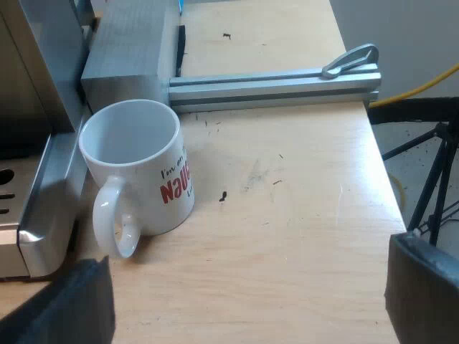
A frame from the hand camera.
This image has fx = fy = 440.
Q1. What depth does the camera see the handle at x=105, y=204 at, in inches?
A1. 12.8 inches

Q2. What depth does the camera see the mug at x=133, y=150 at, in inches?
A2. 16.3 inches

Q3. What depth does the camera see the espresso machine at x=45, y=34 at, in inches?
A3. 15.1 inches

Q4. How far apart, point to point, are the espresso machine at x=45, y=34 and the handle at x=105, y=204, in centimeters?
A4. 17.1 centimeters

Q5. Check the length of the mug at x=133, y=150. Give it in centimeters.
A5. 12.0 centimeters

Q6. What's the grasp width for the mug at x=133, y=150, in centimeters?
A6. 7.7 centimeters

